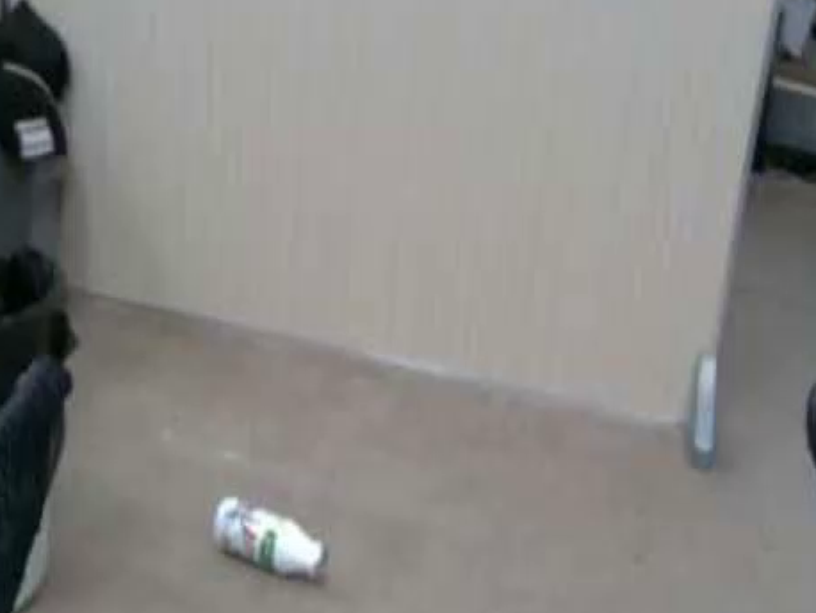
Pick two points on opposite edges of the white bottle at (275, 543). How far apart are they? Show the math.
Real span ≈ 14.3 cm
Opposite edges: (214, 519), (325, 563)
Span in pixels = √((325 − 214)² + (563 − 519)²) = 119 px
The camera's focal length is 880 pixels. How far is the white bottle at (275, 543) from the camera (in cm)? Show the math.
Distance = focal length × real span / span in pixels = 880 × 14.3 / 119 = 105.7 cm
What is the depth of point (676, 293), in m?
1.51
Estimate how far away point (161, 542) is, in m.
1.08
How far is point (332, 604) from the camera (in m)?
1.02
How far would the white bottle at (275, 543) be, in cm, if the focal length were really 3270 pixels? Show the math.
Distance = focal length × real span / span in pixels = 3270 × 14.3 / 119 = 392.9 cm
